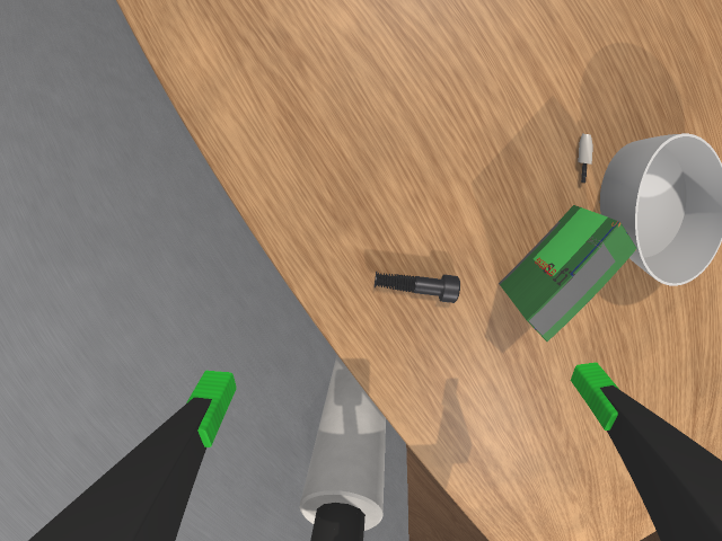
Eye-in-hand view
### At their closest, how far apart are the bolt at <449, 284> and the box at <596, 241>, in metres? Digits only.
0.032

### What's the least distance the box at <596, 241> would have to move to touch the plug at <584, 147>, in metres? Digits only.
0.017

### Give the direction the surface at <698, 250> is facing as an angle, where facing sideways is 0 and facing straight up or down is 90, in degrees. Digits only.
6

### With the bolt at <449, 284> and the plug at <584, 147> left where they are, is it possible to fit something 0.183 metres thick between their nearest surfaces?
nope

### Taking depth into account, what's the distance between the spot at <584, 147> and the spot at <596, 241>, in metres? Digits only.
0.073

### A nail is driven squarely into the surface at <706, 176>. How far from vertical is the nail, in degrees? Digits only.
84

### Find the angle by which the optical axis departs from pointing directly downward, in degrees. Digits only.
19

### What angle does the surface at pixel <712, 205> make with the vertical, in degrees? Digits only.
6

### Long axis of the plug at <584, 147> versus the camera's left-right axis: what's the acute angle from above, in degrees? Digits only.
90

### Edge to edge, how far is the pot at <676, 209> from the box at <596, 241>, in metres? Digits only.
0.006

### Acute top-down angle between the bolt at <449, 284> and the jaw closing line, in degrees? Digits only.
6

